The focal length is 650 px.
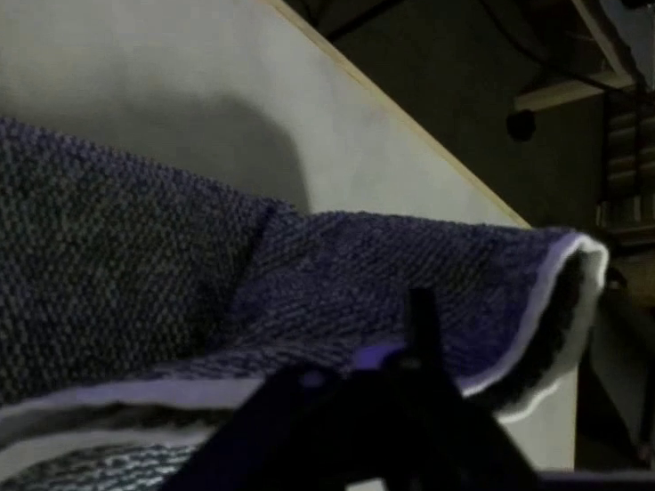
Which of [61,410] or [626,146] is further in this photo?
[626,146]

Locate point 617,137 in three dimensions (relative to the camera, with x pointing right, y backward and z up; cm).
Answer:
(147.3, -319.3, 55.3)

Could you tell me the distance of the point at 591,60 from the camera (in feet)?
9.21

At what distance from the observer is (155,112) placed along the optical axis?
0.26 metres

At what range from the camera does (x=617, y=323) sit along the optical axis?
153 millimetres

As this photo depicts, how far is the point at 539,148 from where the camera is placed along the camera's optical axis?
2.58 metres

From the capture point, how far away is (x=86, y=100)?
0.793 ft

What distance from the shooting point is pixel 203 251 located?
0.765 ft

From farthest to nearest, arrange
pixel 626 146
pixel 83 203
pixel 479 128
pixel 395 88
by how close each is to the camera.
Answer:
pixel 626 146 > pixel 479 128 > pixel 395 88 > pixel 83 203

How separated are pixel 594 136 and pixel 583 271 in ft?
10.54

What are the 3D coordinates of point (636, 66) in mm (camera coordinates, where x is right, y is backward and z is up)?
(1082, -2193, 631)

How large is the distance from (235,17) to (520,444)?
0.33 meters

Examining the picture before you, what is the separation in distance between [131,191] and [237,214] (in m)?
0.04

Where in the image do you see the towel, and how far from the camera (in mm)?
(57, 244), 199 mm

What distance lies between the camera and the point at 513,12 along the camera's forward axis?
8.352ft

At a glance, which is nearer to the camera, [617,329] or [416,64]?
[617,329]

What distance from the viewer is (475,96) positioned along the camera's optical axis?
2197 millimetres

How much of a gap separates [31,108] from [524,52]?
97.62 inches
